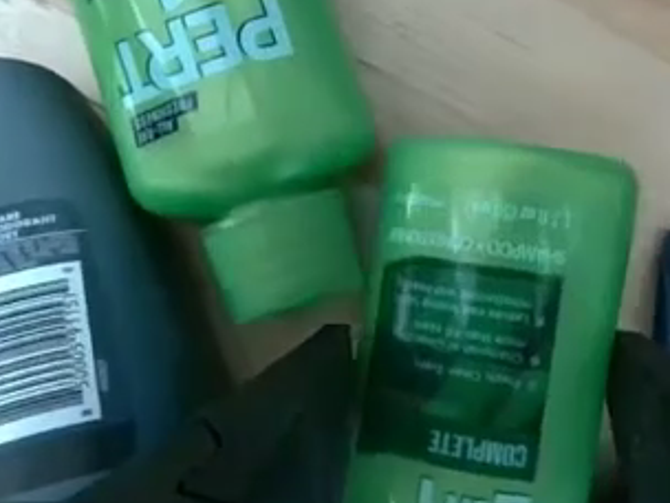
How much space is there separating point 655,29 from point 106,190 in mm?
92

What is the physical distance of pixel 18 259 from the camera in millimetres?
100

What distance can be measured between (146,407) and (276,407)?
28 millimetres

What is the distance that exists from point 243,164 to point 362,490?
4.7 centimetres

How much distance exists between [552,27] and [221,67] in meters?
0.058

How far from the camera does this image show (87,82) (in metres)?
0.124

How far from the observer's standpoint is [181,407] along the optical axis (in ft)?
0.337

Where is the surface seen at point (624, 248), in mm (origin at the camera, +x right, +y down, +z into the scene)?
(40, 0, 95)

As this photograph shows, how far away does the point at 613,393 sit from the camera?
98 millimetres

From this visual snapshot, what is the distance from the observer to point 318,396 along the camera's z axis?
8.3cm

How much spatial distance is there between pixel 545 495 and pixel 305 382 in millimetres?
37

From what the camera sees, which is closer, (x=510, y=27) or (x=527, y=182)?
(x=527, y=182)

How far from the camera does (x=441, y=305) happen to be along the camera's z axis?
9.5 centimetres

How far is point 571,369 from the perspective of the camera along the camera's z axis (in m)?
0.093

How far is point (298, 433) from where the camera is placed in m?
0.076

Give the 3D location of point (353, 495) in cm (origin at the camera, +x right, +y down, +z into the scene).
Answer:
(0.3, 3.3, 9.8)

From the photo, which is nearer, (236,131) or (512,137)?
(236,131)

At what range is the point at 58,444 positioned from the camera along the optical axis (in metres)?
0.092

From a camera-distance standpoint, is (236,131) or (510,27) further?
(510,27)

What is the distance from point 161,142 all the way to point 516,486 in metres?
0.066

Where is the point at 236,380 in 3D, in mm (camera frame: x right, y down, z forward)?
(-16, 21, 122)
